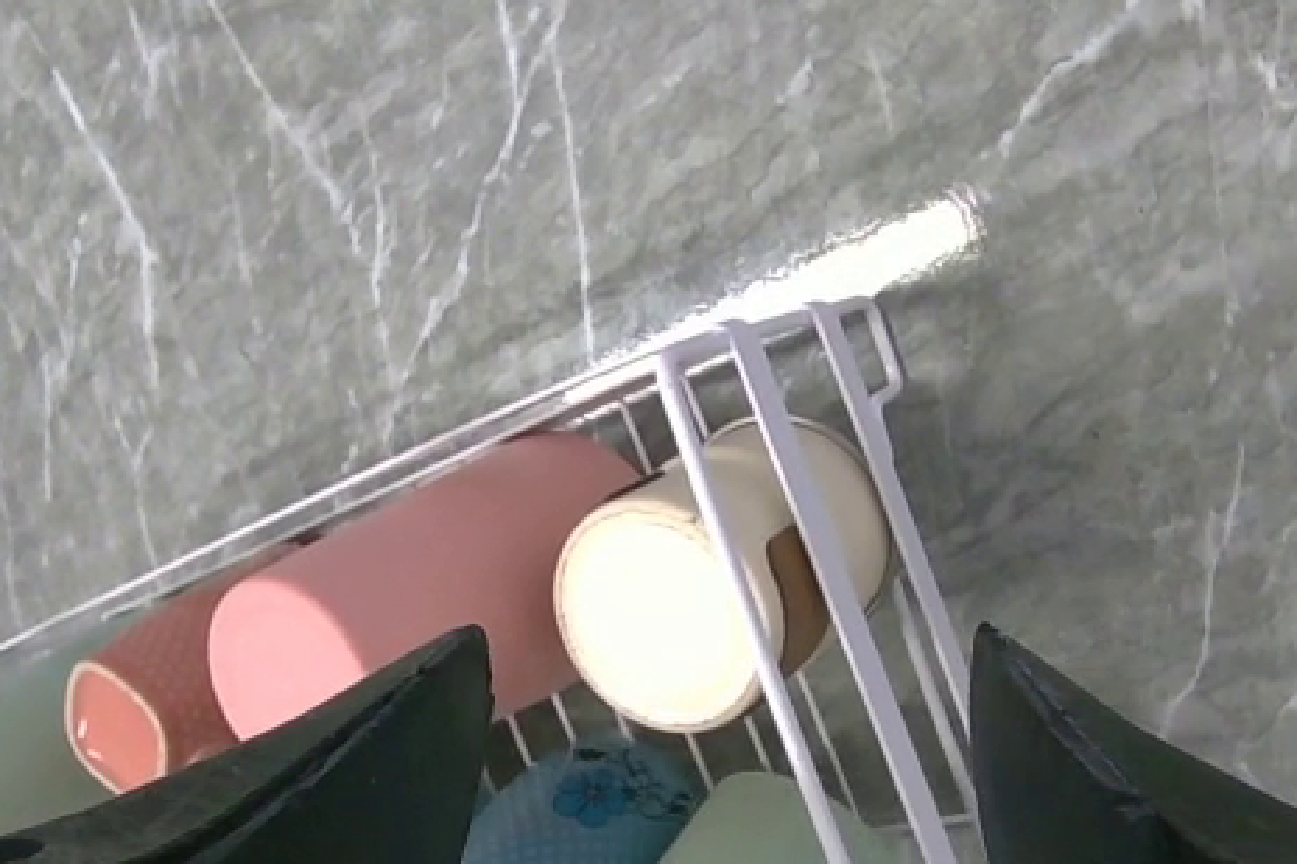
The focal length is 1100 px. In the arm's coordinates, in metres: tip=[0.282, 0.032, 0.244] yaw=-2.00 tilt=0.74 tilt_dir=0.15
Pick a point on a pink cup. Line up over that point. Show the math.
Pink cup: pixel (420, 580)
Spot straight below the gripper: (1081, 402)
Error right in the image ~ -0.139 m
Error up in the image ~ -0.037 m
Image right, in the arm's axes = (cos(yaw), sin(yaw)) = (cos(-2.00), sin(-2.00)) = (-0.416, -0.909)
Image up, in the arm's axes = (-sin(yaw), cos(yaw)) = (0.909, -0.416)
Move = error right * image right + error up * image up = -0.139 * (-0.416, -0.909) + (-0.037) * (0.909, -0.416) = (0.024, 0.142) m
Goal = tip + move = (0.282, 0.032) + (0.024, 0.142) = (0.306, 0.174) m
Length of the move = sqrt(0.024**2 + 0.142**2) = 0.144 m
Lined up before the move (within 0.02 m)? 0.144 >= 0.02, so no
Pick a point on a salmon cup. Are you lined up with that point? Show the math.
Salmon cup: pixel (141, 708)
Spot straight below the gripper: (1081, 402)
Error right in the image ~ -0.263 m
Error up in the image ~ -0.099 m
Image right, in the arm's axes = (cos(yaw), sin(yaw)) = (cos(-2.00), sin(-2.00)) = (-0.416, -0.909)
Image up, in the arm's axes = (-sin(yaw), cos(yaw)) = (0.909, -0.416)
Move = error right * image right + error up * image up = -0.263 * (-0.416, -0.909) + (-0.099) * (0.909, -0.416) = (0.019, 0.280) m
Goal = tip + move = (0.282, 0.032) + (0.019, 0.280) = (0.301, 0.312) m
Length of the move = sqrt(0.019**2 + 0.280**2) = 0.281 m
Lined up (within 0.02 m)? 0.281 >= 0.02, so no
